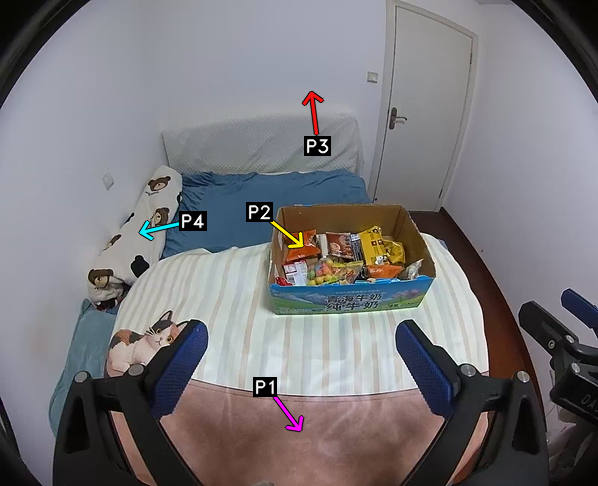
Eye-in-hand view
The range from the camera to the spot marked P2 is 575 mm.
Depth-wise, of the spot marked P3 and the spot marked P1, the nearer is the spot marked P1.
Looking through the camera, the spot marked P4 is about 1055 mm away.
